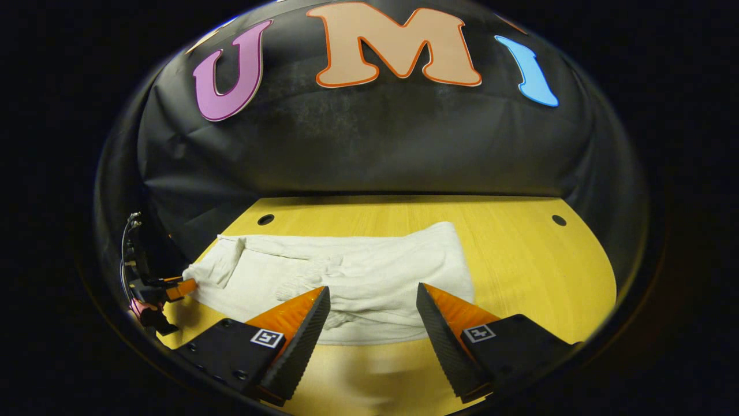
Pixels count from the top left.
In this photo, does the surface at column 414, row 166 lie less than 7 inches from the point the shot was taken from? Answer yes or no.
no
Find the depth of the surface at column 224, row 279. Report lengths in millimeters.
254 millimeters, roughly.
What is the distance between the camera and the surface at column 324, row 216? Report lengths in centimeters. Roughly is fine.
45 centimeters or so.
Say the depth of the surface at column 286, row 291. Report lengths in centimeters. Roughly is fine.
Close to 24 centimeters.
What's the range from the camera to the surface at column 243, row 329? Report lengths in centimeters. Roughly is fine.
About 6 centimeters.
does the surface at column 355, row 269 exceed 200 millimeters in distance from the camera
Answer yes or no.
yes
